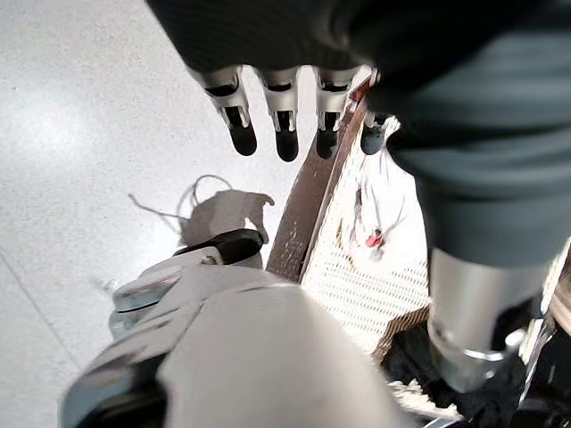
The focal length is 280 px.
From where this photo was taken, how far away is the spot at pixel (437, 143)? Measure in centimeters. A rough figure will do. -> 6cm.
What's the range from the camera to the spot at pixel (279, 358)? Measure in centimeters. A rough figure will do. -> 7cm.
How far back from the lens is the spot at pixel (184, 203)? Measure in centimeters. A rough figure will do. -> 60cm.
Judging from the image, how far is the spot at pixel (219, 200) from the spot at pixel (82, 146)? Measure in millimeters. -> 279mm.
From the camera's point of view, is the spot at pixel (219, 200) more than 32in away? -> Nope.
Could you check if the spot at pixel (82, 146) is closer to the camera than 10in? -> Nope.
